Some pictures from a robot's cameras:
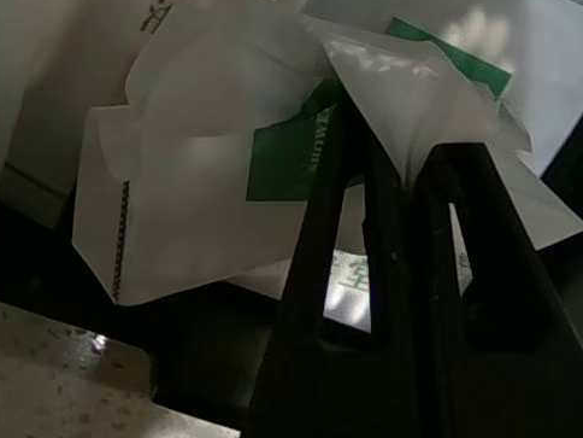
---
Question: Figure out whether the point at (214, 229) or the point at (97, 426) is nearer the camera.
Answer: The point at (214, 229) is closer to the camera.

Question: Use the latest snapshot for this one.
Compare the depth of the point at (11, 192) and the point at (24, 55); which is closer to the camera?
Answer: It looks like the point at (24, 55) is nearer.

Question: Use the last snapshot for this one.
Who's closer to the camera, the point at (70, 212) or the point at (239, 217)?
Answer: Should be the point at (239, 217).

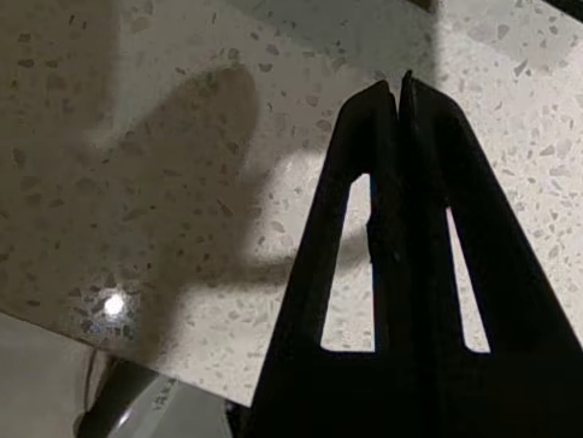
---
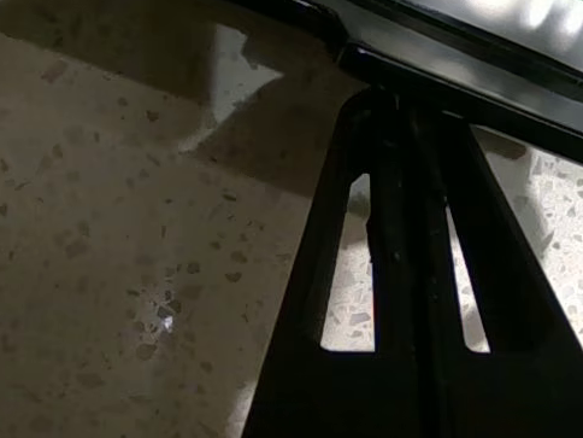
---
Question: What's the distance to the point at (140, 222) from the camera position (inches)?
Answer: Close to 6.9 in.

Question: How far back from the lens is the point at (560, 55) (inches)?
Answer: 5.7 in from the camera.

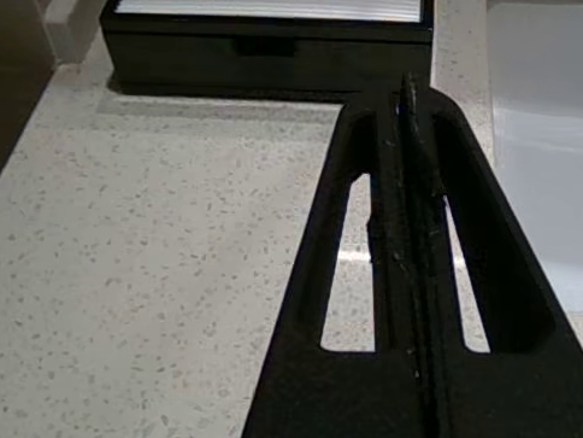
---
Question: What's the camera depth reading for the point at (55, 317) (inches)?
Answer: Its depth is about 17.6 in.

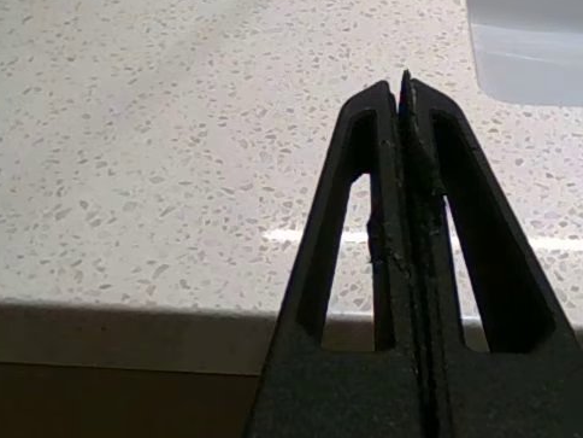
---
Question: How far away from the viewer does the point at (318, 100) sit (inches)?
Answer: 14.5 in from the camera.

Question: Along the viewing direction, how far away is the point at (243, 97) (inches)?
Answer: Maybe 14.7 in.

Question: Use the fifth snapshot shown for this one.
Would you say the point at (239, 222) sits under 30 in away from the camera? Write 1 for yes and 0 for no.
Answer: 1

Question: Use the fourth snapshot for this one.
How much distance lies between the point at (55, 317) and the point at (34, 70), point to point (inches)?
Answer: Best guess: 8.7 in.

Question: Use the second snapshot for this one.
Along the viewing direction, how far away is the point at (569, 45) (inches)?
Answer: Around 8.6 in.

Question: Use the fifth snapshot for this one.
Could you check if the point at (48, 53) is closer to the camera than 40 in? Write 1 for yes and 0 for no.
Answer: 1

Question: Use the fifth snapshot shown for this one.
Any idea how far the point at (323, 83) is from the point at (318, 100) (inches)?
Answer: They're about 0.6 in apart.

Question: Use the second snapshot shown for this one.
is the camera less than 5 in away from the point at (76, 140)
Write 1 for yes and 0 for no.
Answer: 0

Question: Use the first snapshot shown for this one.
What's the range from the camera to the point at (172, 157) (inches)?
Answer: The point at (172, 157) sits about 5.0 in away.

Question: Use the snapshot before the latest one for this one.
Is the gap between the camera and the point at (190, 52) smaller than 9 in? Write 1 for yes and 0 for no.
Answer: 0

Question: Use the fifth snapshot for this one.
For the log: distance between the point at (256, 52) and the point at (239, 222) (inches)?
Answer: The distance is about 4.8 in.

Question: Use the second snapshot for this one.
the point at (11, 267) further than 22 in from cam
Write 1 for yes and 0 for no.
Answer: 0

